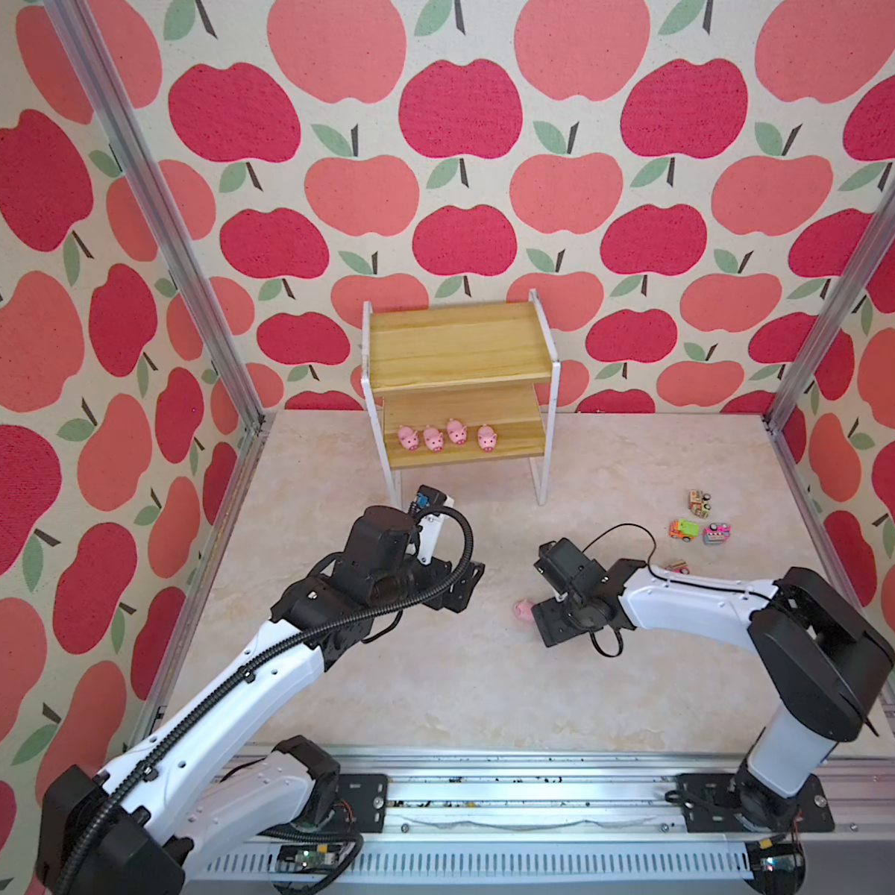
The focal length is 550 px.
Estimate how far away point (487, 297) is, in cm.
105.7
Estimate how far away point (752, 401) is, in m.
1.238
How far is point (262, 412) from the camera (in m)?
1.259
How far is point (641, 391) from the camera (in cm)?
123.1
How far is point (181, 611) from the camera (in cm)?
99.4
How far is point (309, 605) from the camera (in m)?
0.542
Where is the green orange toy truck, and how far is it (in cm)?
(685, 531), 101.4 cm
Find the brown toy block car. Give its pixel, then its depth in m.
(699, 503), 1.056 m
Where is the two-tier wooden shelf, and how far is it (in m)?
(469, 382), 0.817 m
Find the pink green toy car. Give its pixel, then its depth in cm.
(714, 535), 100.8 cm
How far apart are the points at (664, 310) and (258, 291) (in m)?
0.783
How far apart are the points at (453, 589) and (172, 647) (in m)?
0.593
